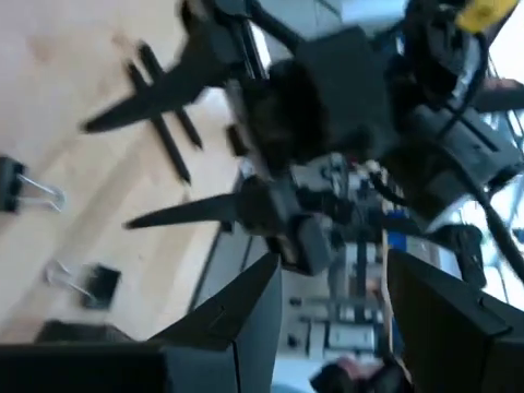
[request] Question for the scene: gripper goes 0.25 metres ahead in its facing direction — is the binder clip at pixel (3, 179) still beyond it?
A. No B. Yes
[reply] A
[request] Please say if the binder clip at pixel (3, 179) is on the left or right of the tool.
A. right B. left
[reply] B
